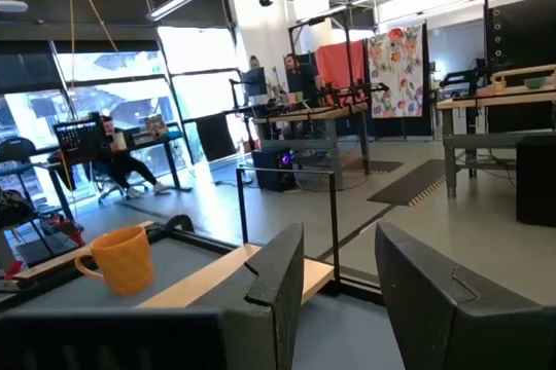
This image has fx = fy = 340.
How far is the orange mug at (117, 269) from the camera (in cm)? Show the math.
True size ≈ 10.9 cm
Edge pixels: (105, 234), (126, 294)
Size in pixels = √((126 - 105)² + (294 - 234)²) = 64 px
Distance from the camera = focal length · true size / size in pixels = 340 · 10.9 / 64 = 57.9 cm
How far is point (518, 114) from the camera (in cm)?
303.5
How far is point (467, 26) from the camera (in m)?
4.345
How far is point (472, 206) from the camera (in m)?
2.626
